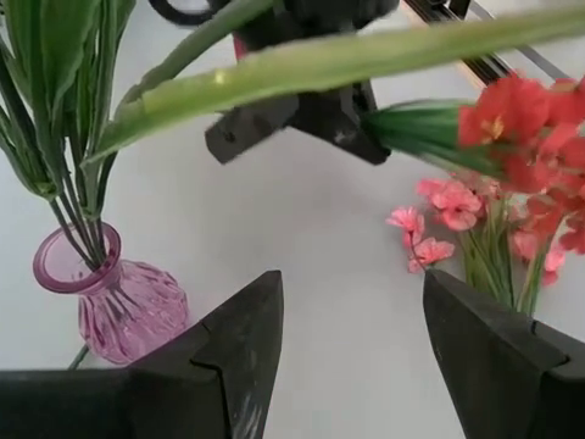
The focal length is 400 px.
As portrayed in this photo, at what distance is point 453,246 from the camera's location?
0.298m

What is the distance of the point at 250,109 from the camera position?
7.80 inches

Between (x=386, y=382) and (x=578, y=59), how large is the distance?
236.5cm

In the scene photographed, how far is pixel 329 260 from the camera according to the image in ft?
0.987

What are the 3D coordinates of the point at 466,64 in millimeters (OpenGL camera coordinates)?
(197, 176, -433)

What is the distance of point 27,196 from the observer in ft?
1.145

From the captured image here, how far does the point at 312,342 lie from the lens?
0.873 ft

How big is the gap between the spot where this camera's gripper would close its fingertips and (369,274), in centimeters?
19.0

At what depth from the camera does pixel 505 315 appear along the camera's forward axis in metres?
0.074

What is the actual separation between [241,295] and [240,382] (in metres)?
0.023

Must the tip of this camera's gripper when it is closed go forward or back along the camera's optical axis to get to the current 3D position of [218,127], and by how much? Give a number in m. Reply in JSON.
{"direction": "forward", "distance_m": 0.109}

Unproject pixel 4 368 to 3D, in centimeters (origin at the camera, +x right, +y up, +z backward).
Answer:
(-18.8, -9.8, -26.7)

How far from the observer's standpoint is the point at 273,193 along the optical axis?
13.39 inches

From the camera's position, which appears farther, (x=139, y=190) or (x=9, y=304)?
(x=139, y=190)

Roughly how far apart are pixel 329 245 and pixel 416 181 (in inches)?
4.02

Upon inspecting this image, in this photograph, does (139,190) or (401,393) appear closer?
(401,393)

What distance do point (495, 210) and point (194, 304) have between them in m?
0.235

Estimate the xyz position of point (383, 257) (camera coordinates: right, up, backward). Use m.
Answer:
(0.070, -0.030, -0.300)

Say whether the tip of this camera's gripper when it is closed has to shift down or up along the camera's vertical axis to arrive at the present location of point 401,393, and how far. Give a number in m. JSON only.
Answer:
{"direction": "down", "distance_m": 0.091}

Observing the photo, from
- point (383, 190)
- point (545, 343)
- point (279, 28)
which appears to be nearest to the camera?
point (545, 343)

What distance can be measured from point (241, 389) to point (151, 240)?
0.271 meters

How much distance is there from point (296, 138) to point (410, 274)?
169mm

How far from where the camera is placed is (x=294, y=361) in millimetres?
259

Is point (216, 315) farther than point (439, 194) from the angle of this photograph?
No

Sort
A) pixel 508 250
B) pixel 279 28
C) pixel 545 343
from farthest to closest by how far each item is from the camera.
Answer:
pixel 508 250 → pixel 279 28 → pixel 545 343

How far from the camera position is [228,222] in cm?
32.5

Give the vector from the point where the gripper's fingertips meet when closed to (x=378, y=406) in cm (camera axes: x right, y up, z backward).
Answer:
(3.6, -9.7, -13.3)
